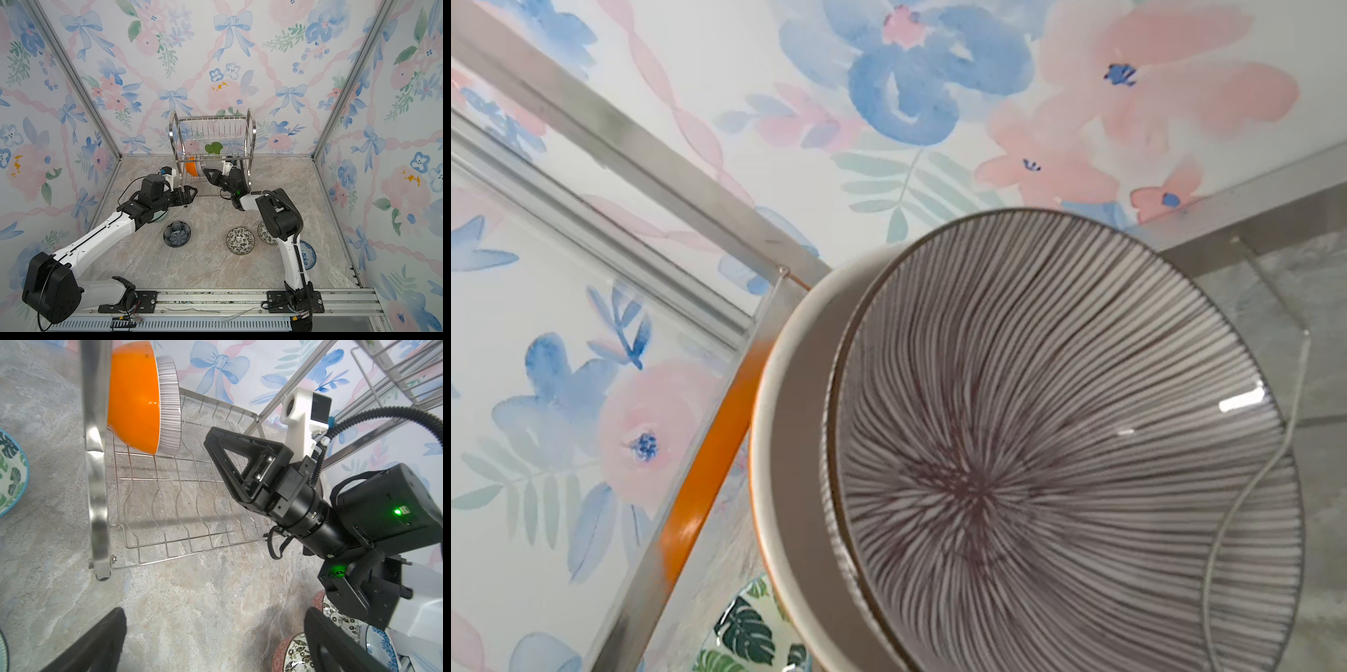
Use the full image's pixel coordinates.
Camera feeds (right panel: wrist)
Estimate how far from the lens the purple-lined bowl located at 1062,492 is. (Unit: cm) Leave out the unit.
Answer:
19.5
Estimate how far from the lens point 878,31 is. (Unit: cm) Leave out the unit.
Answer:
35.6
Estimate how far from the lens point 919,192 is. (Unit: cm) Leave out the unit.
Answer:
43.8
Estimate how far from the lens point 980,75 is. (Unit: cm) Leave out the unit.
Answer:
35.5
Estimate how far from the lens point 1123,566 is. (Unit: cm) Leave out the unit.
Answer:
18.1
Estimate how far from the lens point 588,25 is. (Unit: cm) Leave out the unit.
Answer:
42.8
